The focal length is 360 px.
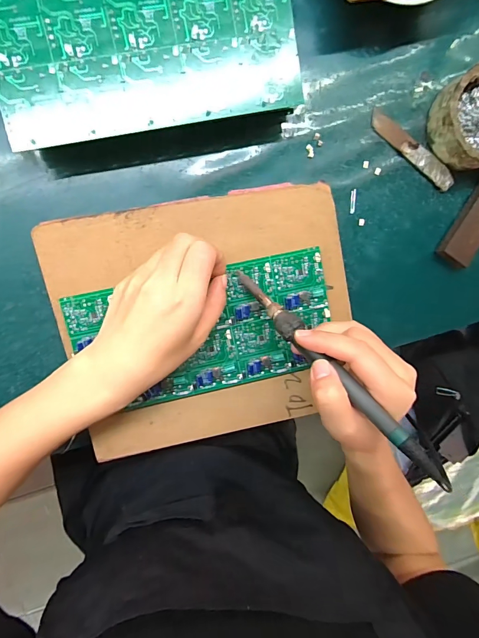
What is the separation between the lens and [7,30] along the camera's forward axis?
0.822 feet

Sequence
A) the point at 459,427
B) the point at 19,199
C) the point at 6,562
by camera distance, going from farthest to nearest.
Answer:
the point at 6,562 → the point at 459,427 → the point at 19,199

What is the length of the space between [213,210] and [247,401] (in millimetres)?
180

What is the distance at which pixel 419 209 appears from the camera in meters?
0.353

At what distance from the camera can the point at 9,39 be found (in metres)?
0.251

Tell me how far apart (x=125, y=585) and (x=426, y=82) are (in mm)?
482

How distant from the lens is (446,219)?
353 mm

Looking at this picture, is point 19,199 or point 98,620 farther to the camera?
point 19,199

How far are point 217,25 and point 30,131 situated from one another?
0.161 metres

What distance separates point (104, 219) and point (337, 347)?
217 millimetres

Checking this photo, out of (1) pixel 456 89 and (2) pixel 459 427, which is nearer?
(1) pixel 456 89

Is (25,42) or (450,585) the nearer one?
(25,42)

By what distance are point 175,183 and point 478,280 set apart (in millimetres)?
321

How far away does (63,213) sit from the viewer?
0.308 metres

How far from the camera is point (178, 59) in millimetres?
267

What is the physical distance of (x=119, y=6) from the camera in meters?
0.256

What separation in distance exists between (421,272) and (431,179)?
0.089 meters

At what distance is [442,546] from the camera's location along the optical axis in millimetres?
1418

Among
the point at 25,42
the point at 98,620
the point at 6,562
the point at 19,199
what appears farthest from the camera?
the point at 6,562

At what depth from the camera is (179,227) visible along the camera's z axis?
309 mm

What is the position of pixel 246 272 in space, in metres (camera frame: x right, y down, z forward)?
(0.006, -0.040, 0.309)

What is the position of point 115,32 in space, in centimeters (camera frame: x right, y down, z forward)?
(-9.0, -20.8, 25.8)

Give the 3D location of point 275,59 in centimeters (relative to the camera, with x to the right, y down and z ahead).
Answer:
(2.8, -20.1, 27.6)
